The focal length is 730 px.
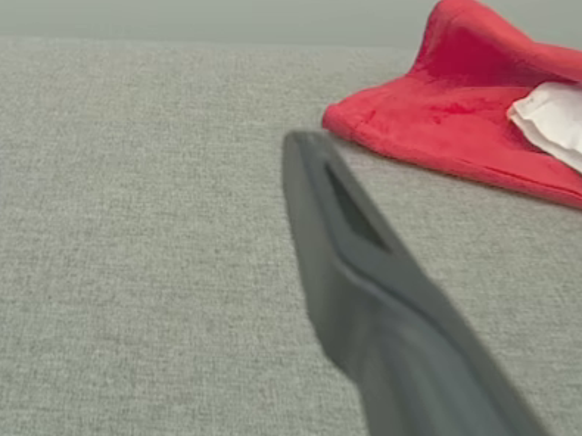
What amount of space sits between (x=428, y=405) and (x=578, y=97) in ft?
1.11

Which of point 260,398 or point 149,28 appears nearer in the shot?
point 260,398

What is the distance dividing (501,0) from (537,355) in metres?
0.51

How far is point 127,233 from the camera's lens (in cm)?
30.1

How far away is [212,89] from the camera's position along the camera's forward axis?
1.337 ft

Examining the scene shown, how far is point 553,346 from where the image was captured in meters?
0.29

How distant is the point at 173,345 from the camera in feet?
0.86

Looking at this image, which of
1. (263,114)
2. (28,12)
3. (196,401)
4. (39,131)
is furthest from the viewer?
(28,12)

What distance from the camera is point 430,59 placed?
16.87 inches

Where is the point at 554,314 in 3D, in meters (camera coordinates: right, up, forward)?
(0.093, -0.033, 0.299)

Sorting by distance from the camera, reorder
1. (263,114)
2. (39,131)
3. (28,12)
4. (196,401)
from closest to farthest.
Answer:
1. (196,401)
2. (39,131)
3. (263,114)
4. (28,12)

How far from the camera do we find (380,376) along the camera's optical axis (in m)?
0.08

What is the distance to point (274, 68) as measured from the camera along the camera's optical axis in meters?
0.44

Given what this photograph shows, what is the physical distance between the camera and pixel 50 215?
0.996ft

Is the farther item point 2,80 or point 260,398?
point 2,80

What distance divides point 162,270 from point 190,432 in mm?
70

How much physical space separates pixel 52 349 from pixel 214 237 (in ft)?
0.28

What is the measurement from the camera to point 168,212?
315 mm

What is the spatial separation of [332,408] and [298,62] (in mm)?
255

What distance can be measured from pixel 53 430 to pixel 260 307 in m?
0.09

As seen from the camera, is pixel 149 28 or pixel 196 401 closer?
pixel 196 401

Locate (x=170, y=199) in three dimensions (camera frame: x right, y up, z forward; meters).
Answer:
(-0.053, 0.008, 0.321)

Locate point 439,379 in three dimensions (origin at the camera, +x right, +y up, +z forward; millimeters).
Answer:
(13, -14, 74)
